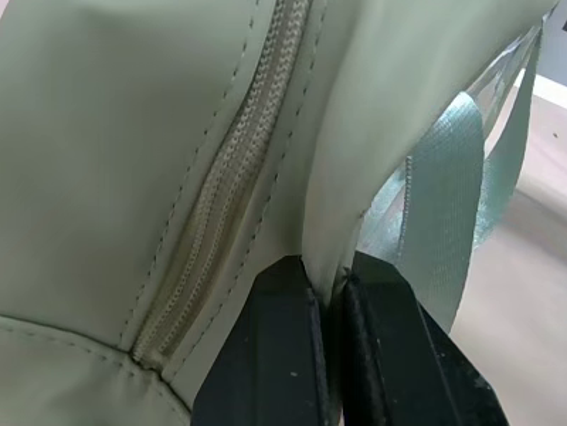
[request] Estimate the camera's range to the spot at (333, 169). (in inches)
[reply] That's 3.5 in.
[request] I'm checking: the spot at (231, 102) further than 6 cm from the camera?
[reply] Yes
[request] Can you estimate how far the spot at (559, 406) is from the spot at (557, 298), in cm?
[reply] approx 8.7 cm
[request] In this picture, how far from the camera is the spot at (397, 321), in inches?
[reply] Looks like 2.8 in.
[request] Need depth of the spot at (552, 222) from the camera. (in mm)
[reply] The camera is 400 mm from the spot at (552, 222).
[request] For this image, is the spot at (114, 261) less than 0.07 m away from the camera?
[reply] No
